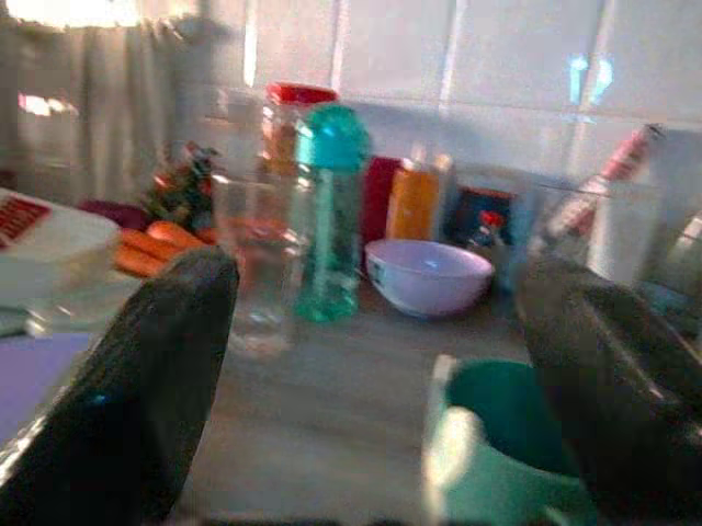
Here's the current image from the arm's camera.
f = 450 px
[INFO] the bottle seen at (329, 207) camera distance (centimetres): 43.6
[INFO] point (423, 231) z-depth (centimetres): 60.5
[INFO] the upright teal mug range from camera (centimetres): 16.0
